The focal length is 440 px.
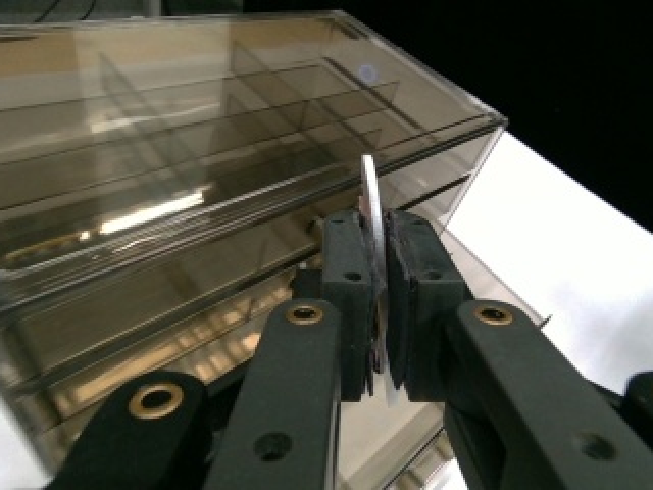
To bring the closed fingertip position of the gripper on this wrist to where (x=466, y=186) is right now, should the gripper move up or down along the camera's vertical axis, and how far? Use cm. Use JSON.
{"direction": "up", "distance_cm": 4.2}

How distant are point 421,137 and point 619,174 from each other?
0.698 meters

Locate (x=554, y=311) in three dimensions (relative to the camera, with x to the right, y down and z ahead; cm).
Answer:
(15.4, 4.5, 29.2)

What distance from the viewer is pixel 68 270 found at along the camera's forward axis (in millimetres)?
108

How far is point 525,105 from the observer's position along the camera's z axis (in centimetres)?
81.0

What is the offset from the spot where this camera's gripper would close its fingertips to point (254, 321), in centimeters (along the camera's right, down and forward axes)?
(-4.4, 2.5, 7.5)

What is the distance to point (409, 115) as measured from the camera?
0.851ft

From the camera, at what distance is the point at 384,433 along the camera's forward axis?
0.681 ft

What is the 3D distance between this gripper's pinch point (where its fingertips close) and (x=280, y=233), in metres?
0.050

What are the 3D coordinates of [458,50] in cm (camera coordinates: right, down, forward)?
(26.4, -39.0, 87.4)

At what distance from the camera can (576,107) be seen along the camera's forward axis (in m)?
0.736

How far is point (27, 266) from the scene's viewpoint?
106 mm

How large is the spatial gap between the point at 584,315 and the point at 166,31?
30.3 cm

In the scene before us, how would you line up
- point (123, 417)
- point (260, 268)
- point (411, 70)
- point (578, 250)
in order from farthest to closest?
point (578, 250) → point (411, 70) → point (260, 268) → point (123, 417)

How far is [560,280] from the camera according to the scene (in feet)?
1.034

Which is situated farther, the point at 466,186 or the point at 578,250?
the point at 578,250

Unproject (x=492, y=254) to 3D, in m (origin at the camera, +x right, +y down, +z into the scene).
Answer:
(0.121, 0.007, 0.316)

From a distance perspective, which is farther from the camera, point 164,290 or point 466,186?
point 466,186

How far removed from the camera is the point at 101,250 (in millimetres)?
114

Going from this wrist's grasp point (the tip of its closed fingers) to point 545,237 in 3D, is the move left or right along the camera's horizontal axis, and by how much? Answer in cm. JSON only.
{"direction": "right", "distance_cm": 16.1}

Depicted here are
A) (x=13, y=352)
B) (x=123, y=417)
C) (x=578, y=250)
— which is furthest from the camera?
(x=578, y=250)

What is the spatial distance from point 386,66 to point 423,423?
0.198 meters

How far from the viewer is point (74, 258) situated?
4.37 inches

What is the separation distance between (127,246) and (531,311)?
0.830 feet

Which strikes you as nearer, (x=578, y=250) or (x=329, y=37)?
(x=329, y=37)

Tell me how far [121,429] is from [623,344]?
0.323 meters

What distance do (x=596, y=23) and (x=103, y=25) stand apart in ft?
2.424
